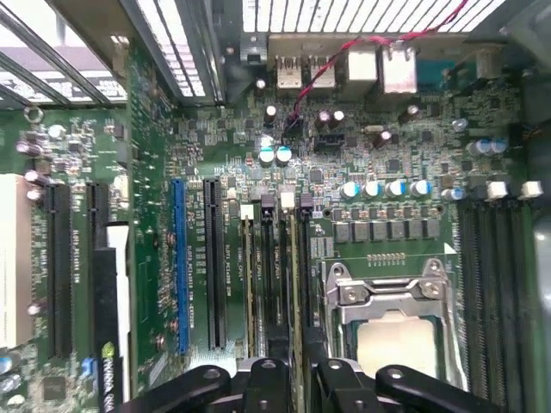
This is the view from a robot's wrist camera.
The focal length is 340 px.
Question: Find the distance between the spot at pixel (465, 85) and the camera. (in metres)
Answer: I'd estimate 0.191 m.

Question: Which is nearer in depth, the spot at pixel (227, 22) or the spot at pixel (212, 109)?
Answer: It looks like the spot at pixel (227, 22) is nearer.

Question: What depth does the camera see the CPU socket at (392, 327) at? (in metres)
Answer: That's 0.184 m.

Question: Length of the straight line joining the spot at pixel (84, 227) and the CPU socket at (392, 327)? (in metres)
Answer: Approximately 0.174 m.

